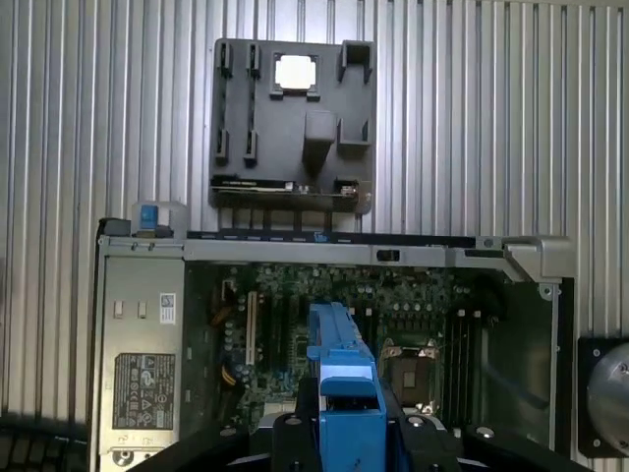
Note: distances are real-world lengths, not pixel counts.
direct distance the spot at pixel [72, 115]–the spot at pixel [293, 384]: 44 cm.
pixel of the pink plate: Not in frame.
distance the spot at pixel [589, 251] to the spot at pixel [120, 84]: 65 cm.
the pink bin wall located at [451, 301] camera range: Pink bin wall not visible.
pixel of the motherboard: [323, 295]
